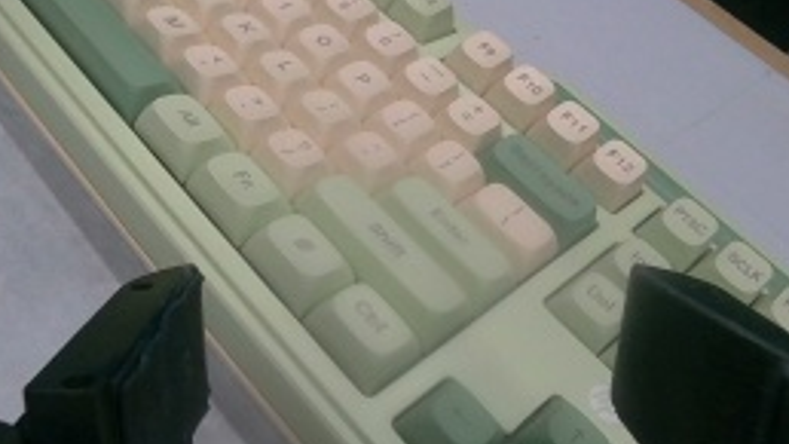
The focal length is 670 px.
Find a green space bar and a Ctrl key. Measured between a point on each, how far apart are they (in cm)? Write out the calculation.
Green space bar: pixel (133, 81), depth ≈ 17.1 cm
Ctrl key: pixel (353, 323), depth ≈ 14.7 cm
Offset across the image ≈ 8.4 cm
Depth offset = 17.1 − 14.7 = 2.4 cm
Total distance = √(offset across the image² + depth offset²) = √(8.4² + 2.4²) = 8.7 cm
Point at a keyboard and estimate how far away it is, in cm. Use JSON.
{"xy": [319, 139], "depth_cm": 18.1}
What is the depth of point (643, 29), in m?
0.359
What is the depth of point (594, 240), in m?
0.191
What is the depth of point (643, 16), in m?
0.370
